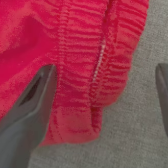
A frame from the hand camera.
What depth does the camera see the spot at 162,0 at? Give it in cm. 14.1 cm.
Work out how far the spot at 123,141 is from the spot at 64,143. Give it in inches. 1.1 in.
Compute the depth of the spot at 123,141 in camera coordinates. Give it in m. 0.120 m.
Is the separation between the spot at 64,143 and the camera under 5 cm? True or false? False.
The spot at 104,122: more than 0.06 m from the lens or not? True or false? True.
